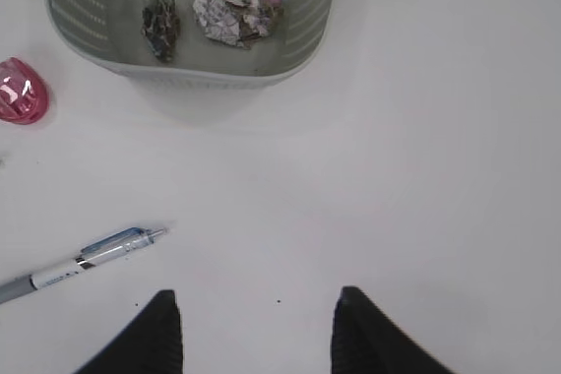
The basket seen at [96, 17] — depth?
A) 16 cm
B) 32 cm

B) 32 cm

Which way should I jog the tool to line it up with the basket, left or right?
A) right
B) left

B) left

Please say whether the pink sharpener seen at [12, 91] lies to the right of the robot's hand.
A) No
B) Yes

A) No

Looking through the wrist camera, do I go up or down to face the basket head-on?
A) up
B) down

A) up

